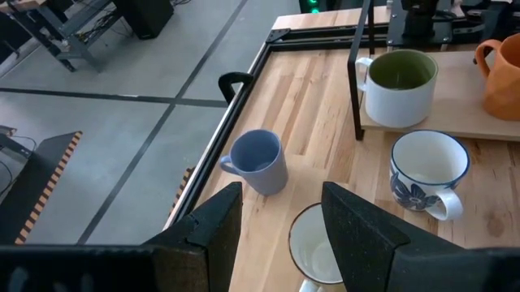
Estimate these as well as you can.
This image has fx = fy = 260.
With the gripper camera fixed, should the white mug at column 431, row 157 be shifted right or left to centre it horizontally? left
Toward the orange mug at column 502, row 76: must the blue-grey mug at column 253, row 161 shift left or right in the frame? right
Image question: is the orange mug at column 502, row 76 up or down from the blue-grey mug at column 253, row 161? up
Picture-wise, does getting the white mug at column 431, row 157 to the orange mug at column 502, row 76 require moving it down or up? up
